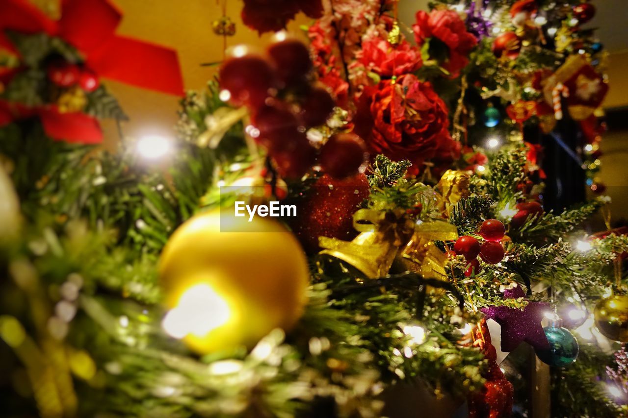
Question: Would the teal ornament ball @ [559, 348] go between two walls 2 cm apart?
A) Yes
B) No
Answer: B

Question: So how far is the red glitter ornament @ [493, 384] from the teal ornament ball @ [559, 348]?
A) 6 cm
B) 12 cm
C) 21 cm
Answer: B

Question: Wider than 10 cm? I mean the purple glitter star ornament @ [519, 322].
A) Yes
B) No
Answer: B

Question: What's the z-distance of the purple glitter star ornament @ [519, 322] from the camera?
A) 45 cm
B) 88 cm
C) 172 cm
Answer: A

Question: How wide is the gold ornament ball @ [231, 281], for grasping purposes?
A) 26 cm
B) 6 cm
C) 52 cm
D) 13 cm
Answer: B

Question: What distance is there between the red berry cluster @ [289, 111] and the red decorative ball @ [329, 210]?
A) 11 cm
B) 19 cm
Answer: A

